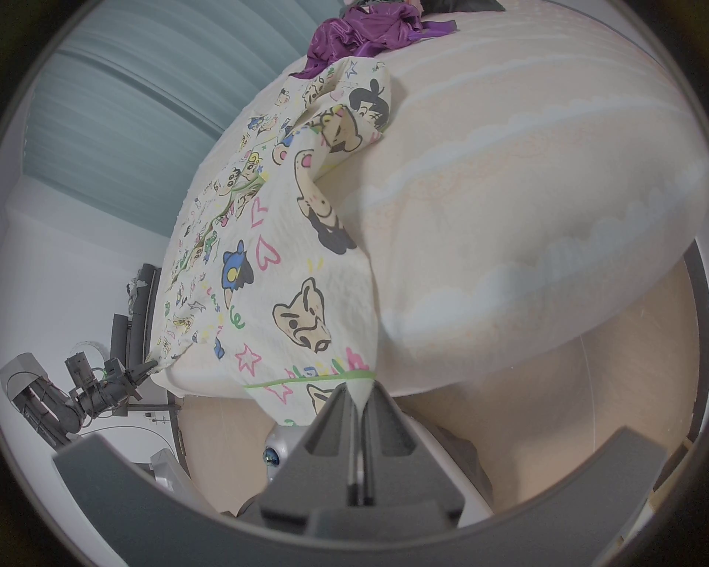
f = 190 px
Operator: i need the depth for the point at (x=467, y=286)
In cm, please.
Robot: Roughly 7.3 centimetres
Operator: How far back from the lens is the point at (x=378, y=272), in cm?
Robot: Roughly 9.3 centimetres
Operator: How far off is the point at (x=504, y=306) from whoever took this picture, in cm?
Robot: Roughly 6.6 centimetres
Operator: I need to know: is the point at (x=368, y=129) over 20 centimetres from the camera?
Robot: Nope
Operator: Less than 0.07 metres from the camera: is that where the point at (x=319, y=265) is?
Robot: Nope
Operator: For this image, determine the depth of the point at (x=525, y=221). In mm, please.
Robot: Roughly 62 millimetres
